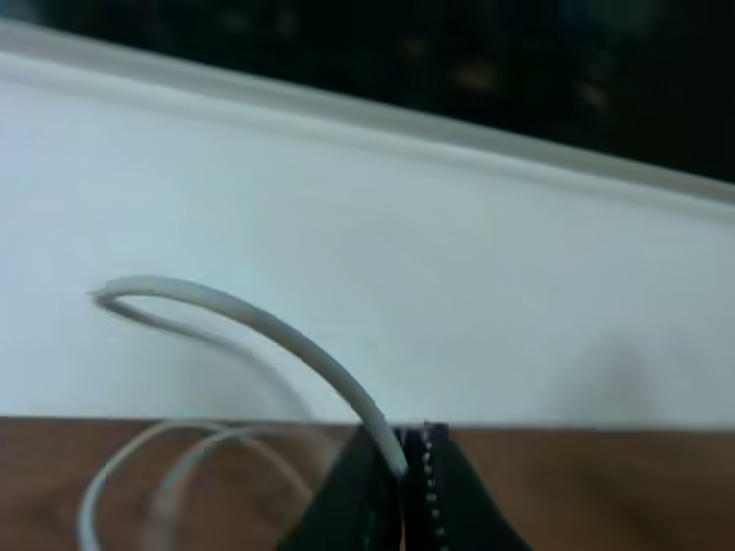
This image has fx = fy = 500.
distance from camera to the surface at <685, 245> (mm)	573
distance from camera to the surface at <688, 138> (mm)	594
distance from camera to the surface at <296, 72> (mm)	486
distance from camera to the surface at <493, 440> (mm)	662
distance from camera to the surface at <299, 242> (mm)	475
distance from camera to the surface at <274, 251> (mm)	475
